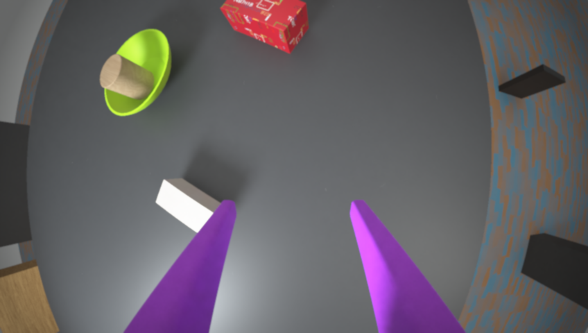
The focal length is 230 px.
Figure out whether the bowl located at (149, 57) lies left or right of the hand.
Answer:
left
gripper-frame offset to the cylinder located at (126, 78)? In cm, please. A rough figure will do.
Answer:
left by 21, up by 8, forward by 15
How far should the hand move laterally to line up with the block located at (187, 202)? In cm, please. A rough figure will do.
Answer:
left by 12
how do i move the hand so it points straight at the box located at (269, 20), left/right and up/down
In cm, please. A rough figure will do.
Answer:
left by 2, up by 12
